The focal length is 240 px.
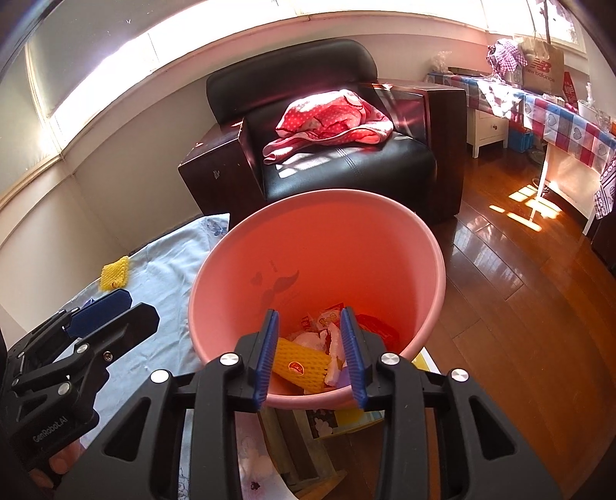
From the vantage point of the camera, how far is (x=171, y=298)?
10.68 inches

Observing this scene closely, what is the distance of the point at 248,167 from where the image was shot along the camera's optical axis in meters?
0.56

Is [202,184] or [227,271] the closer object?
[227,271]

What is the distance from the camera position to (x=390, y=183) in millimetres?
652

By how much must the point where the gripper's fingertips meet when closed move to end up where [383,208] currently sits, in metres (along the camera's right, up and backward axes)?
(0.074, 0.082, -0.098)

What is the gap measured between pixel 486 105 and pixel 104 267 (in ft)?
5.49

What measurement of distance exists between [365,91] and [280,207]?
2.948ft

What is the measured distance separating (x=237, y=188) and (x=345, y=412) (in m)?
0.56

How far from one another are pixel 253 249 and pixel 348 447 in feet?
1.74

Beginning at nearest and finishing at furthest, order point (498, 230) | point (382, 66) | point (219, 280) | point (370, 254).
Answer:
1. point (219, 280)
2. point (370, 254)
3. point (498, 230)
4. point (382, 66)

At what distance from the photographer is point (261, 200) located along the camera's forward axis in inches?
24.99

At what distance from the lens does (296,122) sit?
744 mm

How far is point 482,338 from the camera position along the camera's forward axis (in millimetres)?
522

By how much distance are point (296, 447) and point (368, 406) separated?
57.8 cm

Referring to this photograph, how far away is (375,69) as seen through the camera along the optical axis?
85.9cm

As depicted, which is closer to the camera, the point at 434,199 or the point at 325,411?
the point at 325,411

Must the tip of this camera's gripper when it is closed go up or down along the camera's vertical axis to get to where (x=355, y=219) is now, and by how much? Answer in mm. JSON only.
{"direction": "up", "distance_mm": 74}

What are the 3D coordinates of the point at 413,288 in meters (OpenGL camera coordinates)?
(0.105, -0.035, -0.222)

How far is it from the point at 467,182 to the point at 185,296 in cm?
130.9

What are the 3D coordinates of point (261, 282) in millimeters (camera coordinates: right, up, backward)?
(-62, -38, -304)

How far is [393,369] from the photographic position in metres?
0.07

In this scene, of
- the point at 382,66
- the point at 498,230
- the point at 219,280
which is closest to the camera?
the point at 219,280

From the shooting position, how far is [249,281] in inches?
11.25

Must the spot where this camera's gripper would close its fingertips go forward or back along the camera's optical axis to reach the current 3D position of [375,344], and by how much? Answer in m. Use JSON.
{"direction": "back", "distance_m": 0.040}

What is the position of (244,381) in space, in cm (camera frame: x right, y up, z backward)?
(-2.2, -4.4, -7.1)

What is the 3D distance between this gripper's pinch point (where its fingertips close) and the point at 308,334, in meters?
0.20
